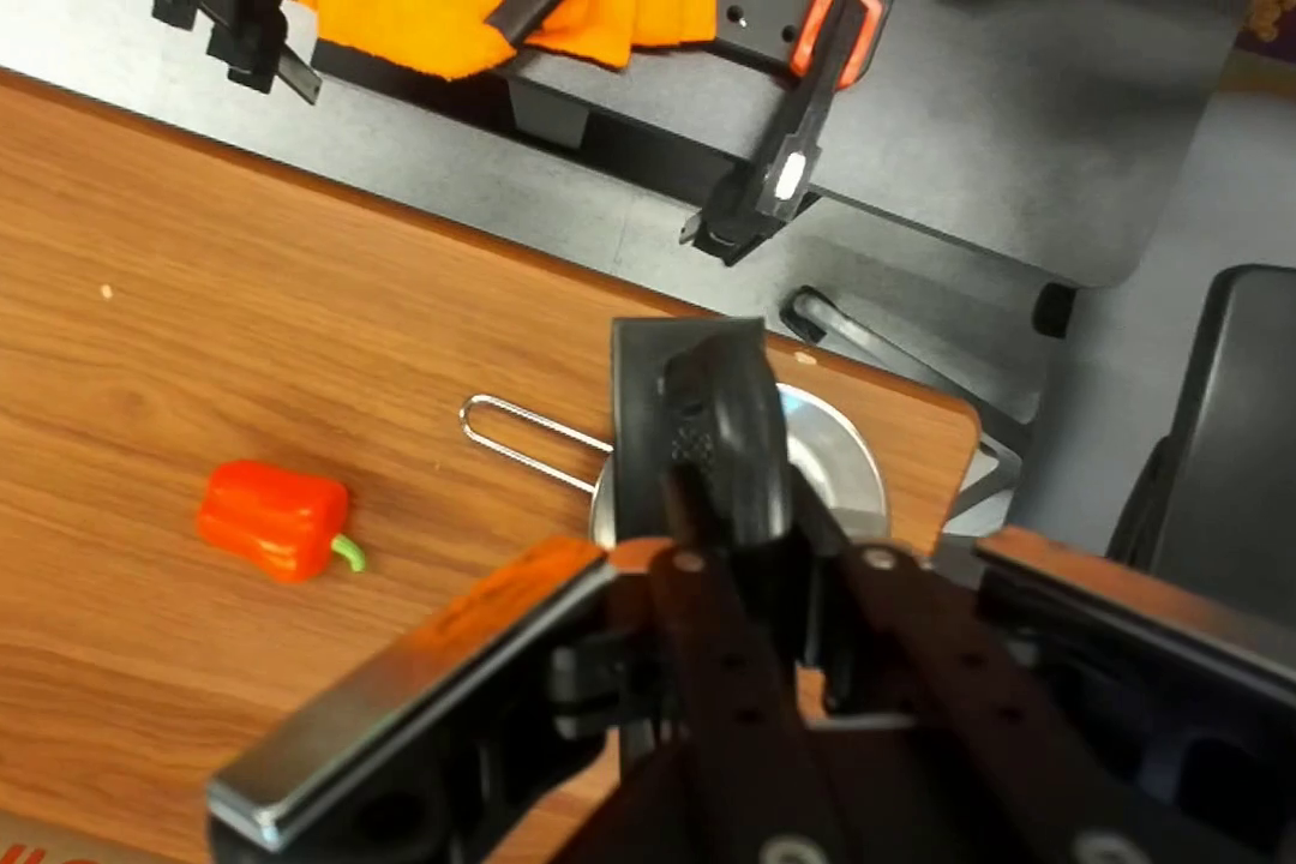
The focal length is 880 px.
### Is the orange-red pepper too broad to fit between fingers with a 3 centimetres opening?
Yes

### The orange-red pepper is the target. Which way does the metal pan near [828, 454] have to move in the image to reach it, right or left?
Left

